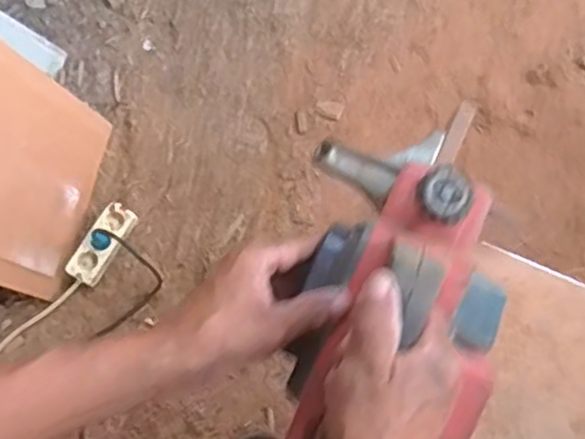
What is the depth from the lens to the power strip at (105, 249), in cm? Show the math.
Edges: (126, 208), (78, 283)
Physical size parallel to the image plane ≈ 16.5 cm
Size in pixels = √((126 − 78)² + (283 − 208)²) = 89 px
Focal length ≈ 690 px
Distance from the camera = focal length × physical size ÷ size in pixels = 690 × 16.5 ÷ 89 = 127.9 cm
